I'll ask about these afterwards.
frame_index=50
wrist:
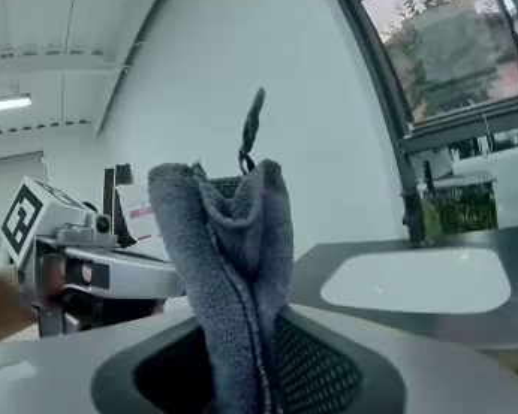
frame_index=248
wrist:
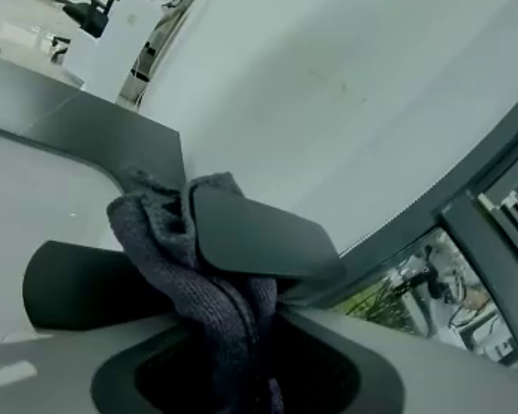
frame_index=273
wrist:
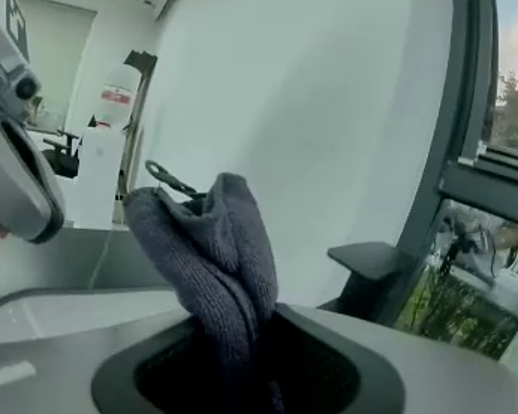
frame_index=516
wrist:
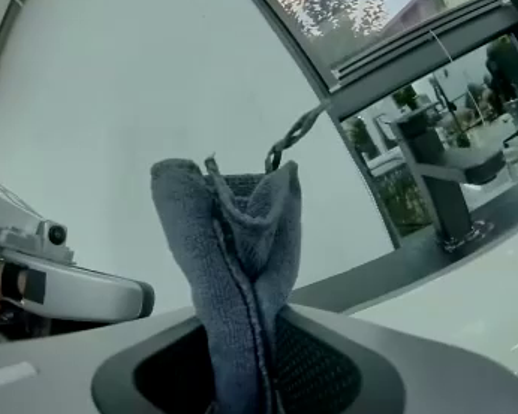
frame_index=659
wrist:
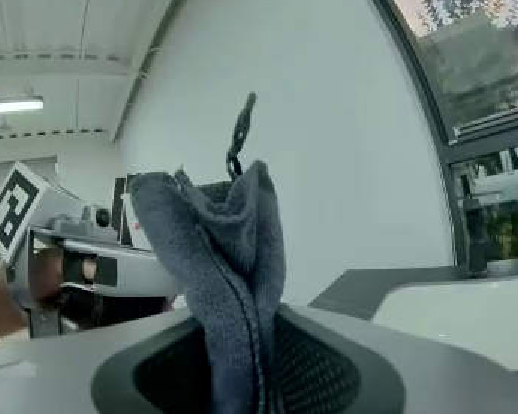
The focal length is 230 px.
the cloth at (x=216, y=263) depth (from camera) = 0.08 m
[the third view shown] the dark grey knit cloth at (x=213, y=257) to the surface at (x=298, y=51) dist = 0.48 m
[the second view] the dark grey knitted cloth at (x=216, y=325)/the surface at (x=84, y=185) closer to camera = The dark grey knitted cloth at (x=216, y=325)
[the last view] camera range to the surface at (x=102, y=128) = 3.25 m
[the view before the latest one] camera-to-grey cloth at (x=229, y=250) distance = 0.09 m
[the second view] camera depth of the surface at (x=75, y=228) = 0.22 m
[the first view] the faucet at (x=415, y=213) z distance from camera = 0.62 m
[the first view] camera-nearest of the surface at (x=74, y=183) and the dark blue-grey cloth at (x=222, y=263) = The dark blue-grey cloth at (x=222, y=263)
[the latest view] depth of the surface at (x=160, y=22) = 1.57 m
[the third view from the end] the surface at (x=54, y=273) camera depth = 0.26 m
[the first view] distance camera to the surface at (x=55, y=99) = 2.23 m
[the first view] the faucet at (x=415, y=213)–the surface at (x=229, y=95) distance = 1.06 m
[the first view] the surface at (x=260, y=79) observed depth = 1.01 m
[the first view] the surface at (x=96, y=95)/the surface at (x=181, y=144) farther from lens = The surface at (x=96, y=95)
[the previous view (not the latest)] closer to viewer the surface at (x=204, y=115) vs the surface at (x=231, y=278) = The surface at (x=231, y=278)
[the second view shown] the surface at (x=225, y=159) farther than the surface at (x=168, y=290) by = 0.29 m
